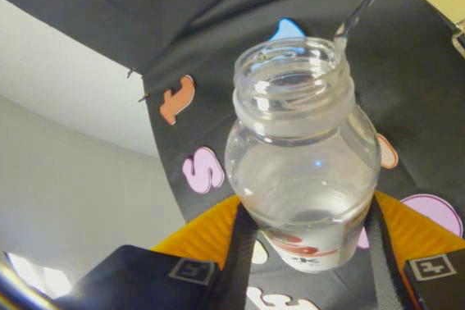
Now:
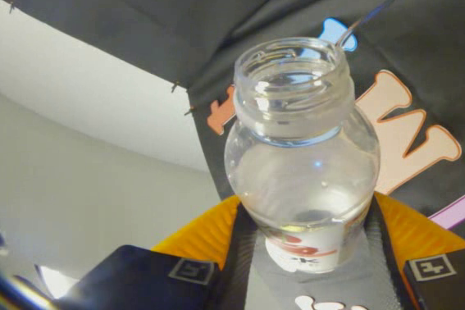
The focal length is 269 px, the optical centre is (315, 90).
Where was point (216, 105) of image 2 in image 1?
[169, 94]
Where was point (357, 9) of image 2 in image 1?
[314, 12]
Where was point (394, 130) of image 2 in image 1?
hidden
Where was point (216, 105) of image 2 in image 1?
[170, 94]
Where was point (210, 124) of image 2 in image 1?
[162, 112]
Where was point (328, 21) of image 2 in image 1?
[283, 21]
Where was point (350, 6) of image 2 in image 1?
[308, 8]
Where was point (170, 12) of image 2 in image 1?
[133, 0]
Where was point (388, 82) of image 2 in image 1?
hidden
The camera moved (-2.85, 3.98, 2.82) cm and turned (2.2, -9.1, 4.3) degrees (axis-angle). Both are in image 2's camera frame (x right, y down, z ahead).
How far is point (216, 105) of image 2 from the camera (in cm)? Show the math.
Match in image 1: (170, 94)
Lens distortion: too large to triangulate
Estimated depth ≈ 128.4 cm
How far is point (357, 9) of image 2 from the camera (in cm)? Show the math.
Match in image 1: (314, 12)
Lens distortion: too large to triangulate
Estimated depth ≈ 89.8 cm
